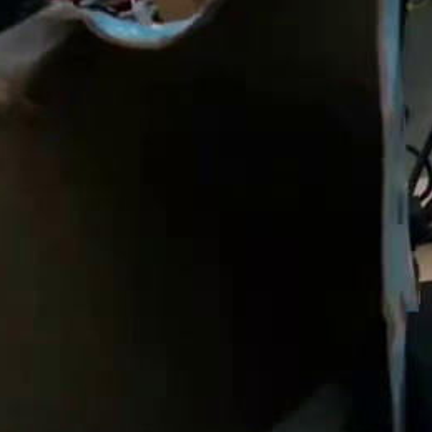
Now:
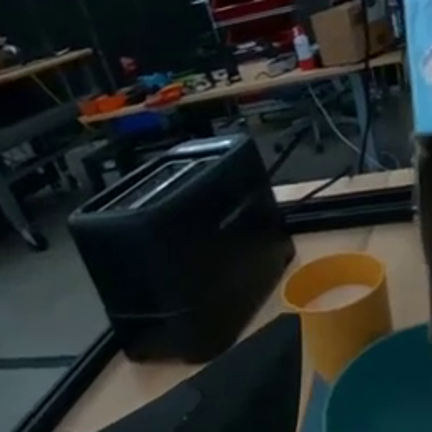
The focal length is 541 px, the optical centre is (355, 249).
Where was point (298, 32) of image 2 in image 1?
out of view
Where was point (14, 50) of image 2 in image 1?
out of view
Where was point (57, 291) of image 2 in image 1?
out of view
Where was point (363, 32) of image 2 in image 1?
out of view
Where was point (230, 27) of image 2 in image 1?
out of view
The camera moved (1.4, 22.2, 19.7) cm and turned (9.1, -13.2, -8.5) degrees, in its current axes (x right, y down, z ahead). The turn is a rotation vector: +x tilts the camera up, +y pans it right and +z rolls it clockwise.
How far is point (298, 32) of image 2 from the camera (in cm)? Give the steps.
In image 1: out of view, so can't triangulate
Depth by eye ≈ 283.2 cm
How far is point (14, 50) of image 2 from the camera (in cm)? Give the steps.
In image 1: out of view, so can't triangulate
Depth by eye ≈ 390.5 cm
